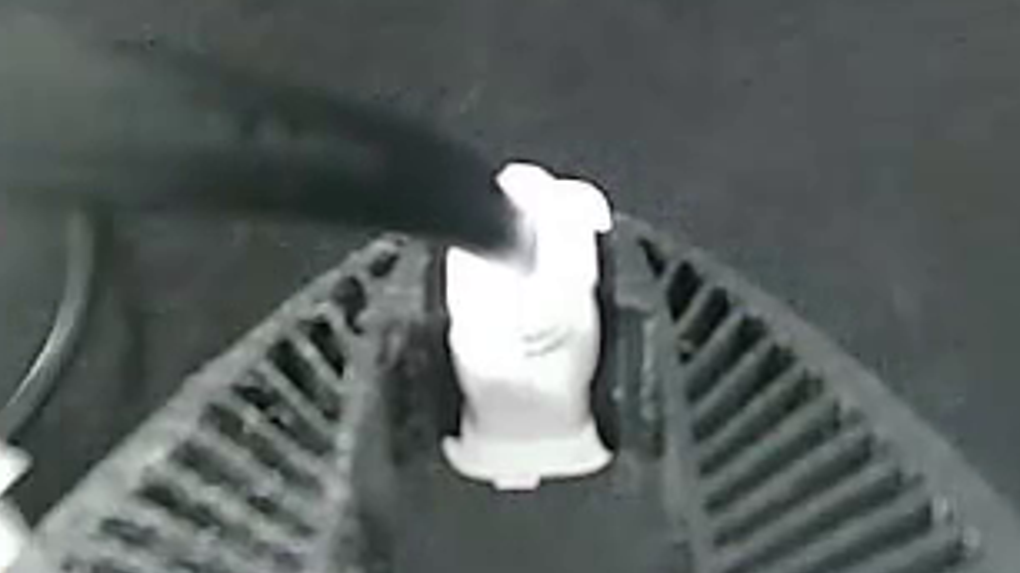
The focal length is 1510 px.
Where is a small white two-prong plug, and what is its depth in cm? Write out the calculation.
Position in the image: (531, 331)
Edges: (448, 326), (601, 326)
Size in the image = 601 − 448 = 153 px
Actual size ≈ 1.3 cm
Distance from the camera = focal length × actual size ÷ size in the image = 1510 × 1.3 ÷ 153 = 12.8 cm
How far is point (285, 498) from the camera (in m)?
0.097
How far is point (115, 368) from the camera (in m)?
0.242
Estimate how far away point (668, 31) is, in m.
0.258
